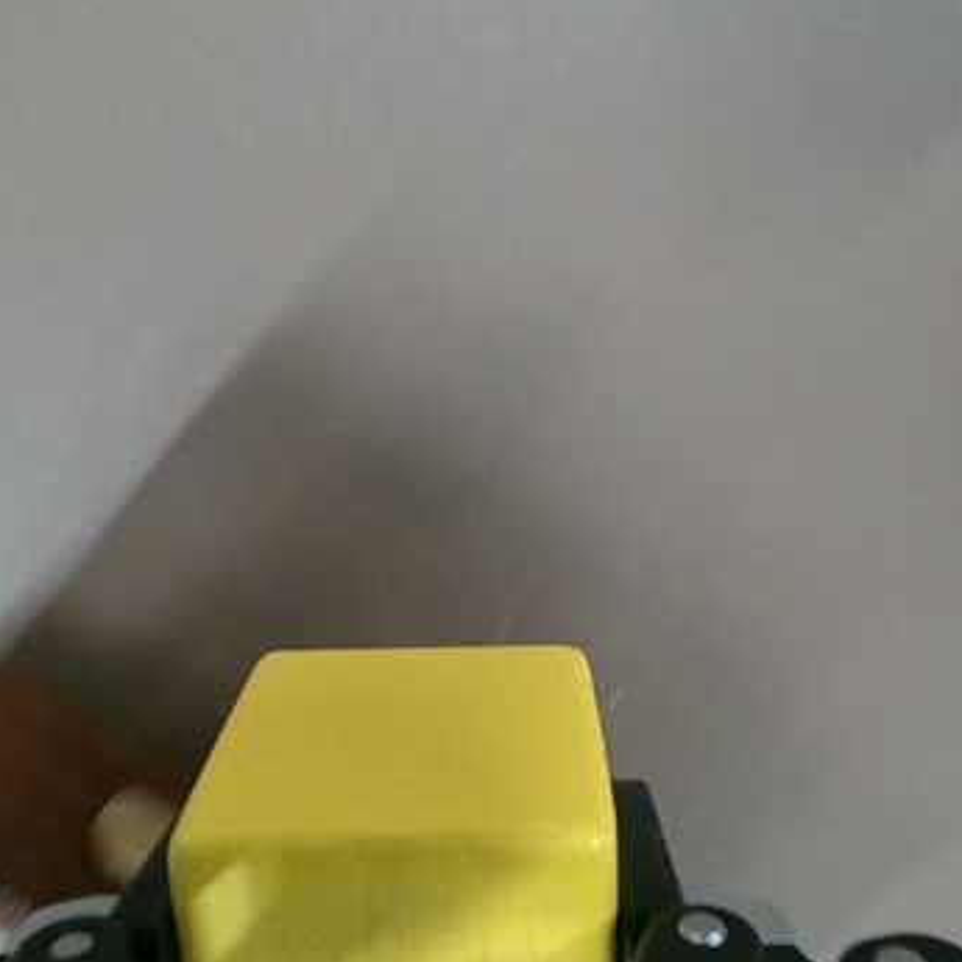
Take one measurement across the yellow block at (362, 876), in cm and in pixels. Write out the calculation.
True size ≈ 4.7 cm
Edges: (171, 876), (614, 876)
Size in the image = 614 - 171 = 443 px
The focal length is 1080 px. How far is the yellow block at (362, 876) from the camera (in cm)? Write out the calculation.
Depth = focal length · true size / size in the image = 1080 · 4.7 / 443 = 11.5 cm
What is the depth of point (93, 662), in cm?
42.8
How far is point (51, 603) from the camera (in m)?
0.420
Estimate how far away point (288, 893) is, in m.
0.112
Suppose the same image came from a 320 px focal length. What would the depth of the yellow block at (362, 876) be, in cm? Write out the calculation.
Depth = focal length · true size / size in the image = 320 · 4.7 / 443 = 3.4 cm
